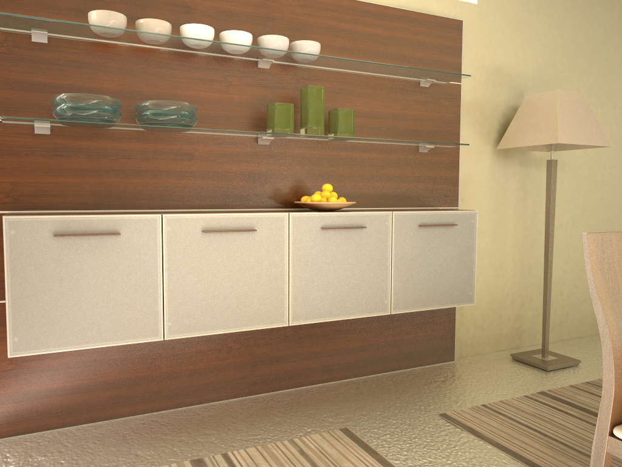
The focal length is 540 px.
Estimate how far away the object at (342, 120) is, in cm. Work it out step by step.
Endpoints: (341, 107), (341, 136)
Actual size ≈ 15.8 cm
Apparent size = 136 - 107 = 29 px
Depth = focal length × actual size / apparent size = 540 × 15.8 / 29 = 294.2 cm
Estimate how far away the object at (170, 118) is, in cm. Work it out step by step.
Endpoints: (135, 117), (197, 117)
Actual size ≈ 29.2 cm
Apparent size = 197 - 135 = 62 px
Depth = focal length × actual size / apparent size = 540 × 29.2 / 62 = 254.3 cm
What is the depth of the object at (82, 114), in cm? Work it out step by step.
Endpoints: (51, 112), (121, 114)
Actual size ≈ 30.9 cm
Apparent size = √((121 - 51)² + (114 - 112)²) = 70 px
Depth = focal length × actual size / apparent size = 540 × 30.9 / 70 = 238.4 cm
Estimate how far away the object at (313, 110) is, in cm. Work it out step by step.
Endpoints: (312, 85), (312, 134)
Actual size ≈ 26.3 cm
Apparent size = 134 - 85 = 49 px
Depth = focal length × actual size / apparent size = 540 × 26.3 / 49 = 289.8 cm
